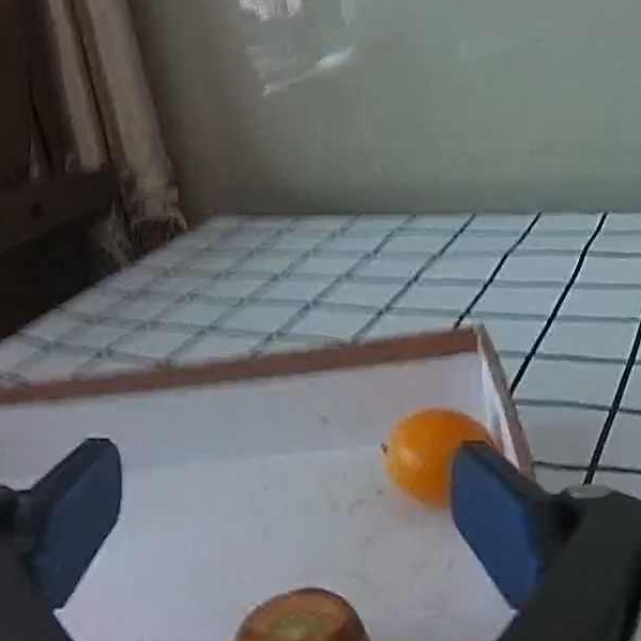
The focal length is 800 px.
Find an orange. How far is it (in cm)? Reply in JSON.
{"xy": [426, 440], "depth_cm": 25.1}
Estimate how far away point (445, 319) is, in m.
0.406
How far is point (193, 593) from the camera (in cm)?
24.2
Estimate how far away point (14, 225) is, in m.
0.580
